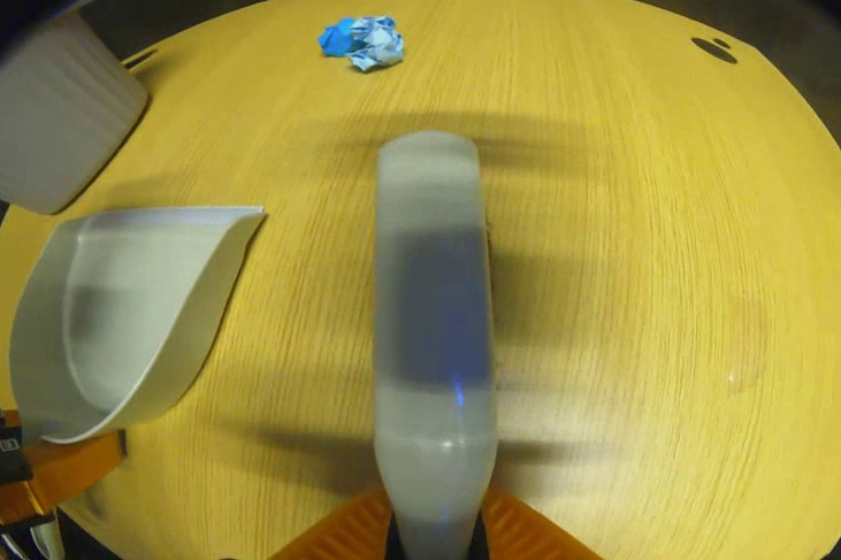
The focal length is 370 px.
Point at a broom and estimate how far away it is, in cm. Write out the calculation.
Position in the image: (435, 312)
Edges: (375, 434), (495, 432)
Size in the image = √((495 - 375)² + (434 - 432)²) = 120 px
Actual size ≈ 3.5 cm
Depth = focal length × actual size / size in the image = 370 × 3.5 / 120 = 10.8 cm
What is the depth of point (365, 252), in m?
0.16
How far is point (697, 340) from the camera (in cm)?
13.6
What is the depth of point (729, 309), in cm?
13.5
